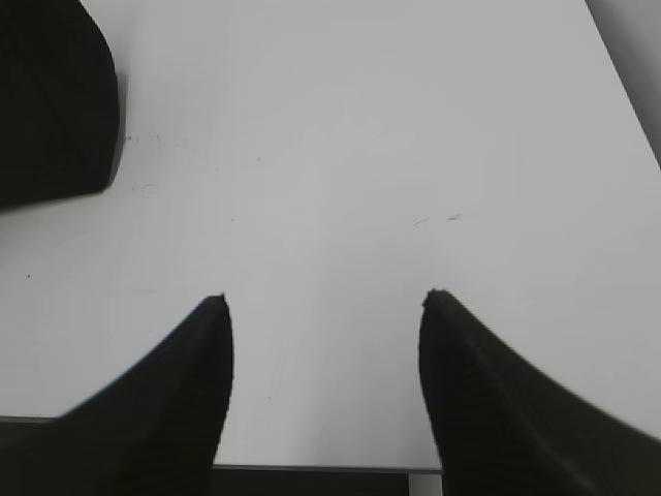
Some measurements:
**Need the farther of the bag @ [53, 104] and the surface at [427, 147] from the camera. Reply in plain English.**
The surface at [427, 147] is deeper.

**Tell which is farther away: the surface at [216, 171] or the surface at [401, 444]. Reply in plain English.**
The surface at [216, 171] is farther.

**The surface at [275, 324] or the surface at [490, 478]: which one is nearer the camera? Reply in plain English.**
That would be the surface at [490, 478].

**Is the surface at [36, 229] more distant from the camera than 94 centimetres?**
No

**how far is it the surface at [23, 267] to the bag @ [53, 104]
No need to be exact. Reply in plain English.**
Approximately 12 centimetres.

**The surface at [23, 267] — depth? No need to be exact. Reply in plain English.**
Roughly 37 centimetres from the viewpoint.

